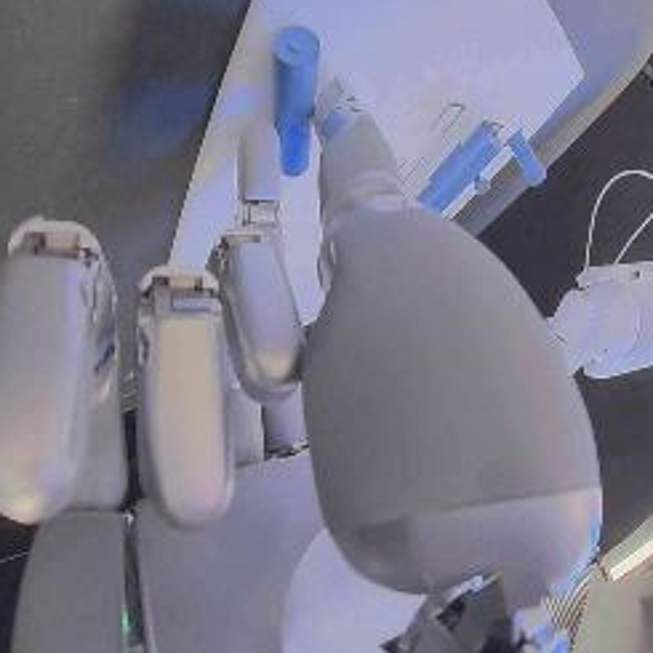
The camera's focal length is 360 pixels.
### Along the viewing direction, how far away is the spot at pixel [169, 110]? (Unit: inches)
3.8 inches

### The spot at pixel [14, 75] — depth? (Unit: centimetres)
5.7 centimetres

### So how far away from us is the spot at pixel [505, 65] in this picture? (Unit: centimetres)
17.3 centimetres

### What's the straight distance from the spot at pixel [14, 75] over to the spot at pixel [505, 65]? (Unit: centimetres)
23.0 centimetres

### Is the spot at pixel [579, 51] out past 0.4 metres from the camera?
no

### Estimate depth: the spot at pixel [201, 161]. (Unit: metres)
0.119 metres

